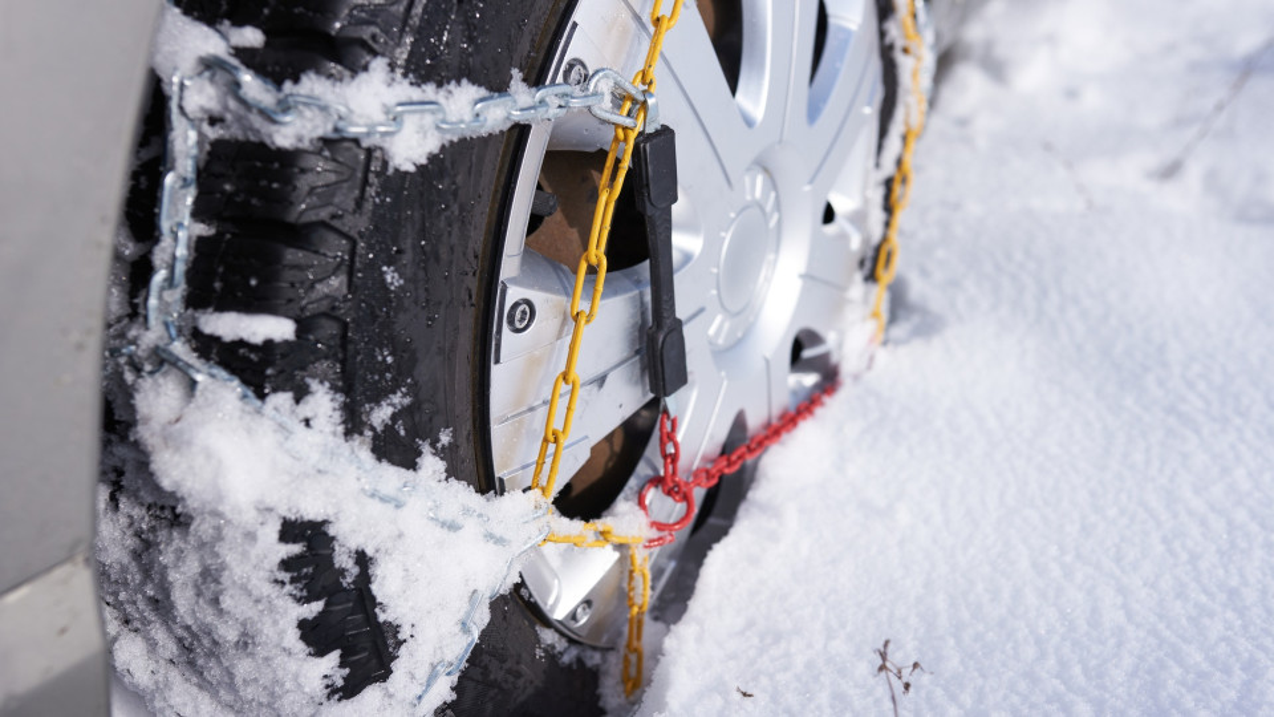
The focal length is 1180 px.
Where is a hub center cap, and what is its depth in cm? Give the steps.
Position in the image: (747, 258)
Endpoints: (726, 345), (766, 171)
Size in the image = √((766 − 726)² + (345 − 171)²) = 179 px
True size ≈ 10.8 cm
Depth = focal length × true size / size in the image = 1180 × 10.8 / 179 = 71.2 cm
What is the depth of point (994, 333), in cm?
88.1
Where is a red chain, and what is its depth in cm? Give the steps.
Position in the image: (717, 466)
Endpoints: (642, 509), (839, 384)
Size in the image = √((839 − 642)² + (509 − 384)²) = 233 px
True size ≈ 13.9 cm
Depth = focal length × true size / size in the image = 1180 × 13.9 / 233 = 70.4 cm
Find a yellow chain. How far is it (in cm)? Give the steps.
Position in the image: (636, 618)
Endpoints: (631, 696), (638, 550)
Size in the image = √((638 − 631)² + (696 − 550)²) = 146 px
True size ≈ 8.3 cm
Depth = focal length × true size / size in the image = 1180 × 8.3 / 146 = 67.1 cm
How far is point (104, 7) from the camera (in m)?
0.39
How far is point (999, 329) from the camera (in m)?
0.88
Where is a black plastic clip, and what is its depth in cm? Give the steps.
Position in the image: (660, 247)
Endpoints: (654, 130), (668, 396)
Size in the image = √((668 − 654)² + (396 − 130)²) = 266 px
True size ≈ 13.6 cm
Depth = focal length × true size / size in the image = 1180 × 13.6 / 266 = 60.3 cm
